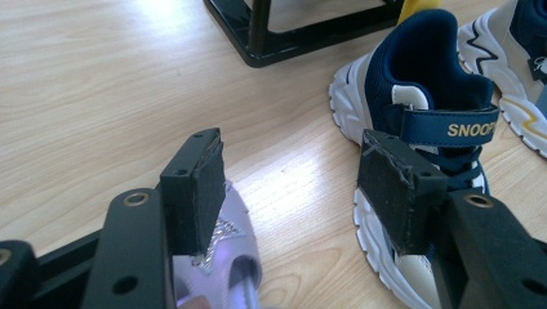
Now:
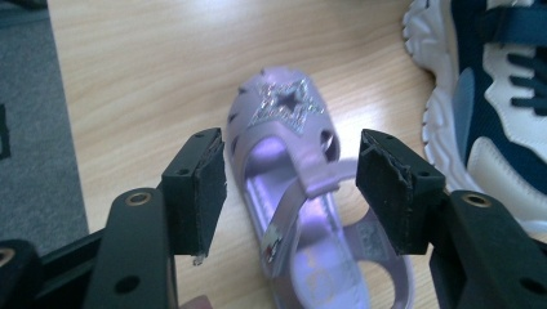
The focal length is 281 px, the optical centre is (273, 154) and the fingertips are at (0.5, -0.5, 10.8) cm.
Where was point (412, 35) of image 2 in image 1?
[337, 108]
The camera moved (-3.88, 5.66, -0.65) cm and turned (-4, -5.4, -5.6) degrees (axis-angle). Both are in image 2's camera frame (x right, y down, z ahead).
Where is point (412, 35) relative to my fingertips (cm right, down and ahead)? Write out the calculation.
Same point in image 1: (337, 108)
Lens distortion: small
Corrected for the turn = (337, 108) rotated by (4, 5.4, 5.6) degrees = (372, 94)
Disparity in y = 94 − 35 = 59 px
Pixels from centre = 94 − 154 = -60 px
Depth = (focal length × move down − pixels from centre × move ahead) ÷ disparity = (281 × 5.66 − (-60) × (-0.65)) ÷ 59 = (1590.46 − 39) ÷ 59 = 1551.46 ÷ 59 = 26.3 cm
Right of the camera ≈ 13.1 cm
Down from the camera ≈ -11.3 cm
Offset = (right, down, depth) − fingertips = (13.1, -11.3, 26.3) − (0.5, -0.5, 10.8) = (12.6, -10.8, 15.5) cm
Would closing now pinch that exact spot? no
